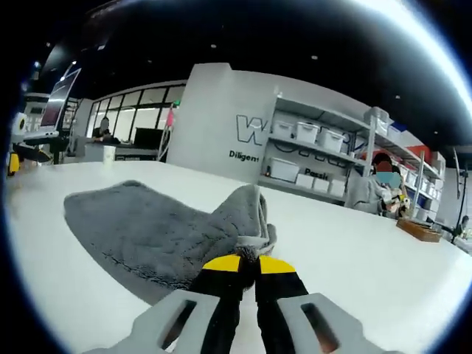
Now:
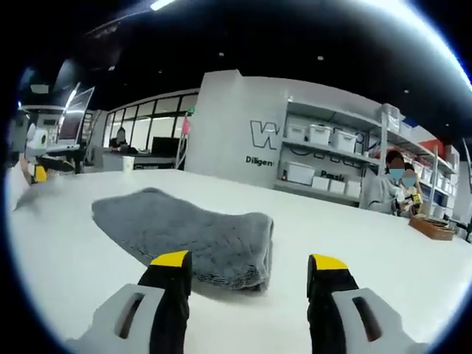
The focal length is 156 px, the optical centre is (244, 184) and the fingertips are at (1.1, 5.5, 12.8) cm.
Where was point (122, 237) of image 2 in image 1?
[92, 240]
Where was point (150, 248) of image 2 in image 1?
[126, 255]
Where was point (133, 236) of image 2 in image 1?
[108, 239]
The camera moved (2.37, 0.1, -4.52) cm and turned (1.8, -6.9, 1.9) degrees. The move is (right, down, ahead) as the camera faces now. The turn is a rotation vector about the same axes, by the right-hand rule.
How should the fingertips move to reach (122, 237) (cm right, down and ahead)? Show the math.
In image 1: (92, 240)
Lens distortion: too large to triangulate
Depth ~ 17.2 cm
Right of the camera ~ -18.4 cm
Down from the camera ~ 8.1 cm
From the fingertips = (right, down, depth) - fingertips = (-18.4, 8.1, 17.2) - (1.1, 5.5, 12.8) = (-19.5, 2.6, 4.4) cm
Between the fingers? no
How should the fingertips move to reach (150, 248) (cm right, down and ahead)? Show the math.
In image 1: (126, 255)
Lens distortion: too large to triangulate
Depth ~ 17.2 cm
Right of the camera ~ -12.8 cm
Down from the camera ~ 8.7 cm
From the fingertips = (right, down, depth) - fingertips = (-12.8, 8.7, 17.2) - (1.1, 5.5, 12.8) = (-13.9, 3.2, 4.4) cm
Between the fingers? no
